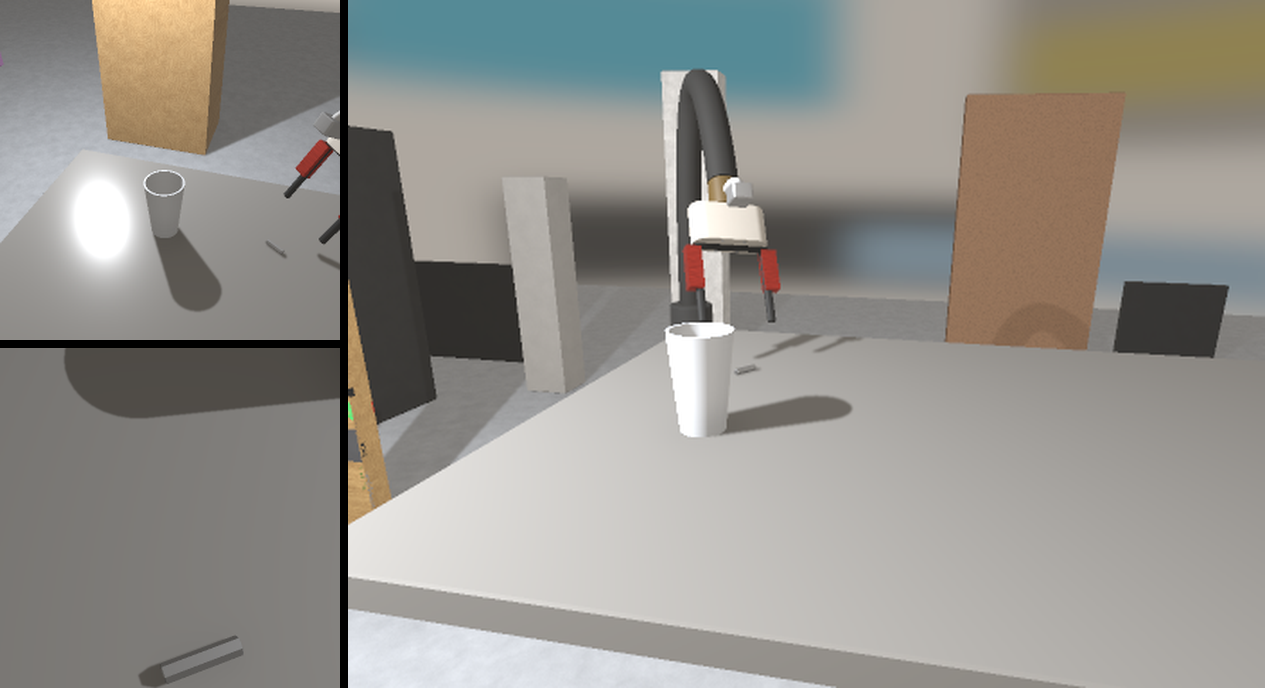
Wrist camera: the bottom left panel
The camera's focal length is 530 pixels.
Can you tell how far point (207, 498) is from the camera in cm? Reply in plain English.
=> The camera is 25.7 centimeters from point (207, 498).
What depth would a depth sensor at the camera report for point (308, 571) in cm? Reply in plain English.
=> It's about 24.1 centimeters away.
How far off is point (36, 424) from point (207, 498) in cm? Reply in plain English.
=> roughly 9.6 centimeters
